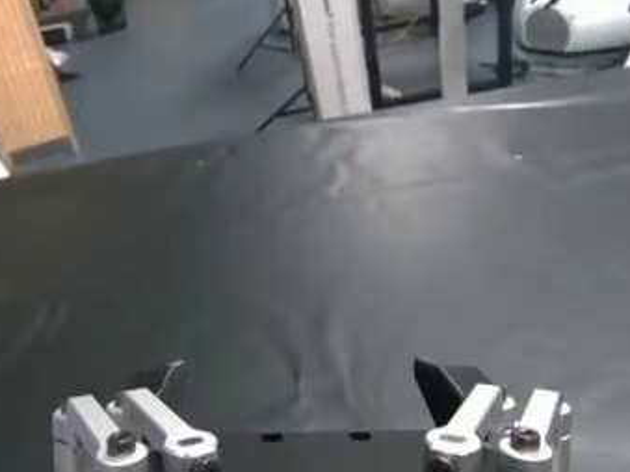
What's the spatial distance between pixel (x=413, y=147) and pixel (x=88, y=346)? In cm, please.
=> 31.0 cm.
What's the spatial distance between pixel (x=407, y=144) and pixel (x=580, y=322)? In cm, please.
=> 24.5 cm.
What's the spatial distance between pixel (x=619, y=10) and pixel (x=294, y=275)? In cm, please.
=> 262.3 cm.
